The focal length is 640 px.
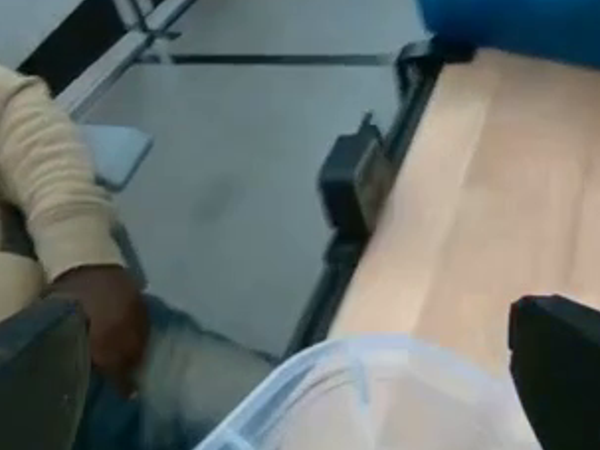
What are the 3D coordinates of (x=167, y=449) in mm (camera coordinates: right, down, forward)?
(-150, 250, 710)

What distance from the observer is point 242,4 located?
2615mm

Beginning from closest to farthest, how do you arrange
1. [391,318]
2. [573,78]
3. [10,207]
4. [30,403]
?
[30,403]
[391,318]
[573,78]
[10,207]

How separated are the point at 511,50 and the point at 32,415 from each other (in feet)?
1.65

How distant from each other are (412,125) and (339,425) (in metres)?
0.24

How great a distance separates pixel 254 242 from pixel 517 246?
1.25m

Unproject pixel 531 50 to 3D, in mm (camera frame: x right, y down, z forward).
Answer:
(175, -133, 496)

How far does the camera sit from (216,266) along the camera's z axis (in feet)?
5.18

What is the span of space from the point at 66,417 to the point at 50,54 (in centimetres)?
242.7

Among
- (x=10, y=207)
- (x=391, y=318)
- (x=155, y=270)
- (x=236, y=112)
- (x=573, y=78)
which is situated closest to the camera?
(x=391, y=318)

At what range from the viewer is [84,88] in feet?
7.79

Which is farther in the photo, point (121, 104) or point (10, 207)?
point (121, 104)

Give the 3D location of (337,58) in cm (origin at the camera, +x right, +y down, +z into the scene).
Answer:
(12.2, -56.0, 213.1)

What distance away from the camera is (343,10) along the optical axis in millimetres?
2340

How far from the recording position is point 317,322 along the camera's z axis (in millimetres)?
375

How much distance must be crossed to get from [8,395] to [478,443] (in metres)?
0.26

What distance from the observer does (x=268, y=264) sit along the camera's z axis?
154.2 centimetres

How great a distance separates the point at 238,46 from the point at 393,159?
2.01 metres

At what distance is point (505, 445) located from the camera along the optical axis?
0.29 m

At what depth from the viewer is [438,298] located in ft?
1.18

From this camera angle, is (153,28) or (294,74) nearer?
(294,74)

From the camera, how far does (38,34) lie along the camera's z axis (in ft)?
7.15

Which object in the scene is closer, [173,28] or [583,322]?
[583,322]
